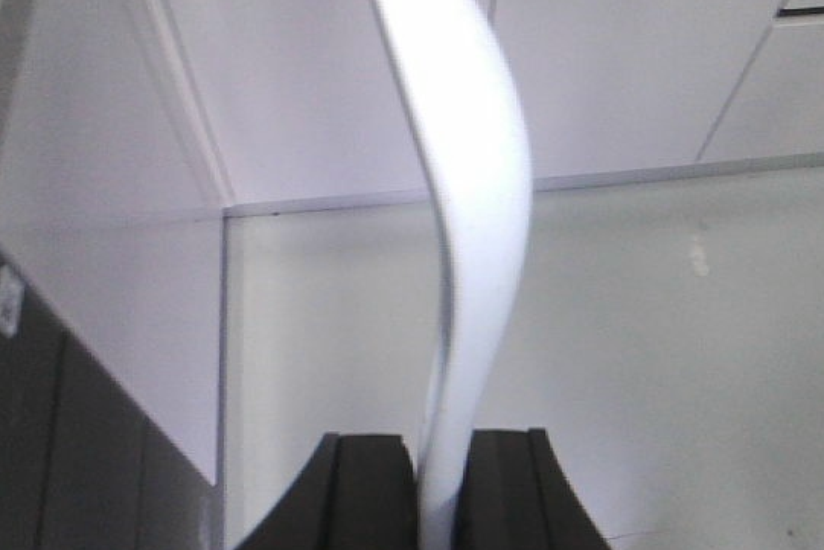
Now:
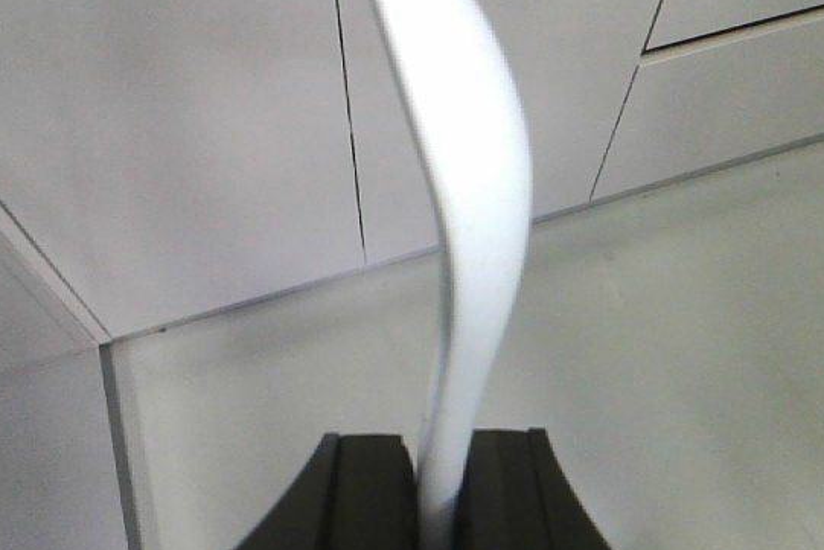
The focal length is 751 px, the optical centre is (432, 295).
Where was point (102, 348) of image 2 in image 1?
[225, 218]
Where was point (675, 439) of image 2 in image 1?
[736, 403]
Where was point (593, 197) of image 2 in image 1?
[700, 162]
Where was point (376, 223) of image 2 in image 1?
hidden
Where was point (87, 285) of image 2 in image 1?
[227, 147]
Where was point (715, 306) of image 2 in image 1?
[802, 291]
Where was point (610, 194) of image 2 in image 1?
[717, 162]
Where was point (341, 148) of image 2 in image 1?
hidden
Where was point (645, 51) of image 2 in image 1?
[781, 11]
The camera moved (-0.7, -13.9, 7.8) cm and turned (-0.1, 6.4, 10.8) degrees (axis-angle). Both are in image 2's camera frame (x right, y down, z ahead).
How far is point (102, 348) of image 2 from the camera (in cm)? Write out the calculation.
Match in image 1: (225, 218)
Lens distortion: small
Without the rotation = (225, 218) rotated by (0.1, -6.4, -10.8) degrees = (120, 263)
Parallax in y = 263 - 348 = -85 px
Pixels from centre = 263 - 295 = -32 px
Depth = (focal length * move down - pixels from centre * move ahead) / parallax = (751 * (-13.9) - (-32) * 7.8) / (-85) = (-10438.9 - (-249.6)) / (-85) = -10189.3 / (-85) = 119.9 cm
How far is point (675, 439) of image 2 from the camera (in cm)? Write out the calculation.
Match in image 1: (736, 403)
Lens distortion: small
Without the rotation = (736, 403) rotated by (0.1, -6.4, -10.8) degrees = (657, 349)
Parallax in y = 349 - 439 = -90 px
Pixels from centre = 349 - 295 = 54 px
Depth = (focal length * move down - pixels from centre * move ahead) / parallax = (751 * (-13.9) - 54 * 7.8) / (-90) = (-10438.9 - 421.2) / (-90) = -10860.1 / (-90) = 120.7 cm
